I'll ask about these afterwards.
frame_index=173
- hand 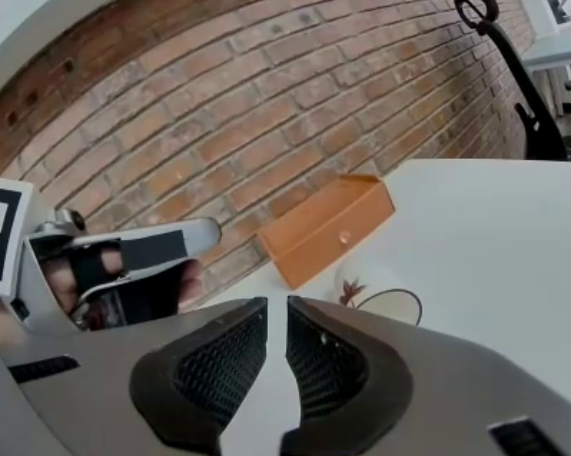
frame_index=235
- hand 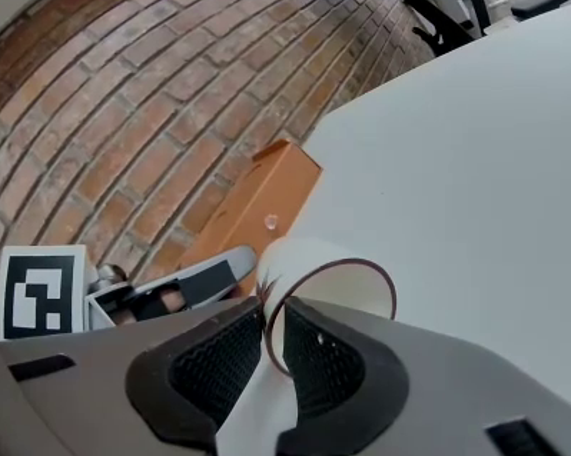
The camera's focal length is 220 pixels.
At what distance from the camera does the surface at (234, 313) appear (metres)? 0.094
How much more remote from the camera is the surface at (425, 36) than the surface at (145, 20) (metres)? 0.227
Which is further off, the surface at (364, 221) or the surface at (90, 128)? surface at (90, 128)
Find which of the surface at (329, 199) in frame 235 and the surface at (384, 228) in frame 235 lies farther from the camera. surface at (329, 199) in frame 235
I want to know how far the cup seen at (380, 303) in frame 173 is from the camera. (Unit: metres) 0.193
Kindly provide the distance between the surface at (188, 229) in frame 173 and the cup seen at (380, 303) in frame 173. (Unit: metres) 0.177
